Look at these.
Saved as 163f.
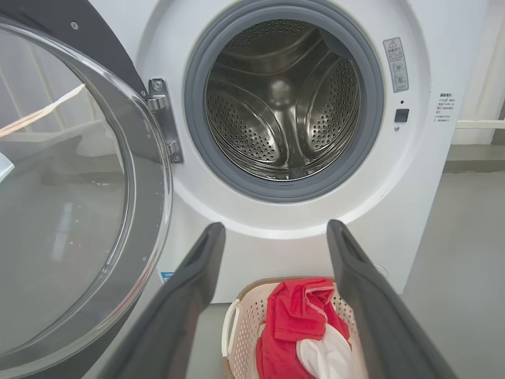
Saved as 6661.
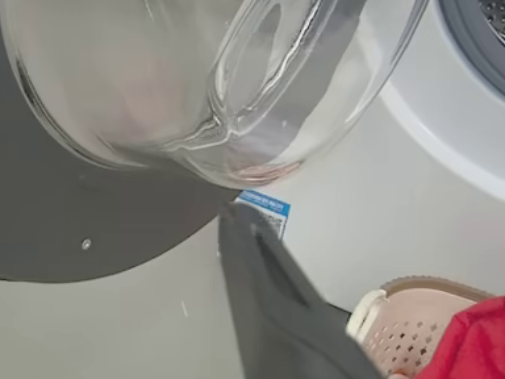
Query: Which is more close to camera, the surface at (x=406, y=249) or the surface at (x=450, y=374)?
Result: surface at (x=450, y=374)
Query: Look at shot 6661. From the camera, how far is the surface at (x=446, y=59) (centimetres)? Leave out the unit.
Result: 65.3
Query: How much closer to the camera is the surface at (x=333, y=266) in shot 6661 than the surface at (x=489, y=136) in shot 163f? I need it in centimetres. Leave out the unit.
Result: 40.3
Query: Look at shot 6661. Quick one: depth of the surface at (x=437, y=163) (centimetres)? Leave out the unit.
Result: 71.2
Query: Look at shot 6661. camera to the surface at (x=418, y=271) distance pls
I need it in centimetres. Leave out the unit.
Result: 78.3
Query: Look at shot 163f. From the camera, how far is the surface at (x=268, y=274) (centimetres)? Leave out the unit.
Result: 62.3
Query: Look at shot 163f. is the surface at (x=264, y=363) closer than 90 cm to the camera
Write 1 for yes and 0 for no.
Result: 1
